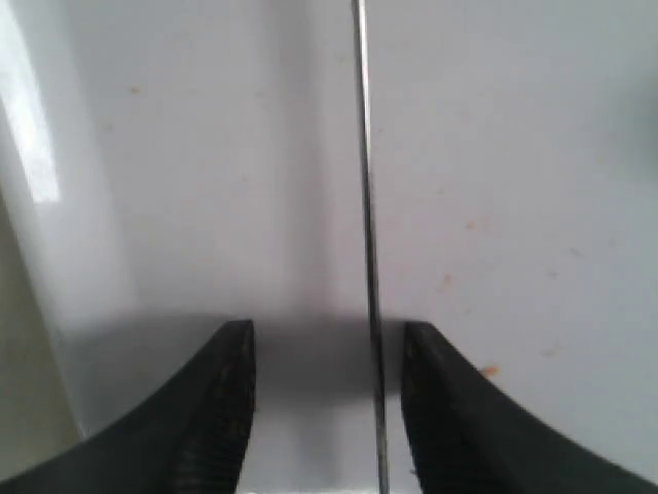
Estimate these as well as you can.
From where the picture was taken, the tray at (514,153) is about 11 cm away.
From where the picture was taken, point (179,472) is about 6 cm away.
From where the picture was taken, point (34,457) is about 14 cm away.
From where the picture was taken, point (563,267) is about 11 cm away.
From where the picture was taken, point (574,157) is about 11 cm away.
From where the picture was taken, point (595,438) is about 13 cm away.
